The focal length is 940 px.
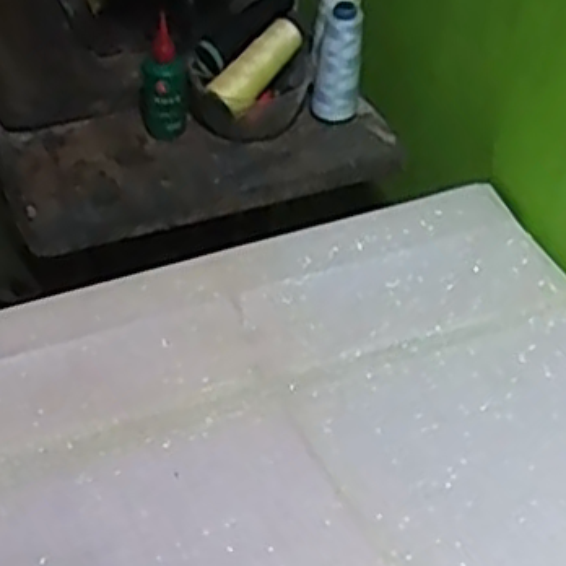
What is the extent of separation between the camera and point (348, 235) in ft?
2.848

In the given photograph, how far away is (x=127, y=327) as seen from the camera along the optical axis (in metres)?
0.770

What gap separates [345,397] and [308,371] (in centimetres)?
3.8

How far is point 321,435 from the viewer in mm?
717

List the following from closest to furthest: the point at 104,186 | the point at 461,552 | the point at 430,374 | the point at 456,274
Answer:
the point at 461,552
the point at 430,374
the point at 456,274
the point at 104,186

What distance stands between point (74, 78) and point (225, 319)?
1.315 feet

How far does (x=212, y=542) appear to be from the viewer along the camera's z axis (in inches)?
25.06

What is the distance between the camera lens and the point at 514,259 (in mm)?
859

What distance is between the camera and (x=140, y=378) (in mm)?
730

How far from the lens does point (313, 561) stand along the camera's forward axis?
0.629 metres

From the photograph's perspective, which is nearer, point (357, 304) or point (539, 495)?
point (539, 495)

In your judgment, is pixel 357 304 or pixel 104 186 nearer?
pixel 357 304

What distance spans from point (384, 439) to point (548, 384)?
0.463ft

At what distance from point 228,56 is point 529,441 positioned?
50.1cm

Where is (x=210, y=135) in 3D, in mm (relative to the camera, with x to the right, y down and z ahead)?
(-75, -147, 981)

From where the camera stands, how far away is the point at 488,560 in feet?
2.103

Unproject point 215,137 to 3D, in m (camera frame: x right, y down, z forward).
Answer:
(-0.070, -0.145, 0.978)

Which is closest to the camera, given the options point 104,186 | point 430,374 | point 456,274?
point 430,374

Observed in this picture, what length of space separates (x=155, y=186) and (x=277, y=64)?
0.583 ft

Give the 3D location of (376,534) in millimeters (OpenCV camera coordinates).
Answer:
(66, 177, 654)

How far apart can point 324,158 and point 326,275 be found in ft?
0.637

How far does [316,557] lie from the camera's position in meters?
0.633

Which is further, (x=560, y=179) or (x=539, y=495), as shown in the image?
(x=560, y=179)
